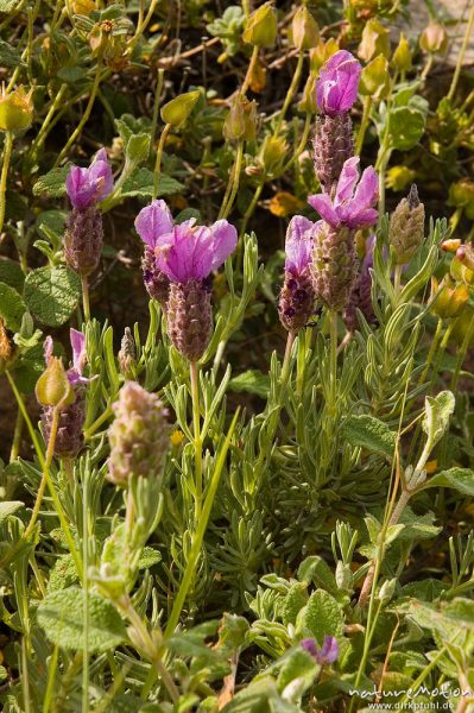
<question>what depth is the lavender flower head at pixel [183, 271] at
Reply in plain English.</question>
<answer>Approximately 45.8 centimeters.</answer>
<question>distance camera the purple lavender flower at pixel [297, 276]
Reply in plain English.</question>
<answer>Its depth is about 49.3 centimeters.</answer>
<question>Distance between the lavender flower head at pixel [183, 271] and the purple lavender flower at pixel [297, 276] please
Reply in plain English.</question>
<answer>My estimate is 4.9 centimeters.</answer>
<question>Which is further into the scene, the spot at [24, 548] or the round hairy leaf at pixel [71, 620]? Reply in plain English.</question>
<answer>That's the spot at [24, 548].</answer>
<question>Compute the depth of the spot at [318, 498] in camera coordinates. Reply in plain English.</question>
<answer>That's 52.7 centimeters.</answer>
<question>Of the yellow-green seed capsule at pixel [54, 385] and the spot at [436, 547], which one is farther from the camera? Reply in plain English.</question>
<answer>Looks like the spot at [436, 547].</answer>
<question>Estimate the distance between the camera and the spot at [98, 48]. Reply in plain English.</question>
<answer>Roughly 57.1 centimeters.</answer>
<question>distance between the spot at [318, 498] and the spot at [436, 547]? Reply in plain English.</question>
<answer>I'd say 6.5 centimeters.</answer>
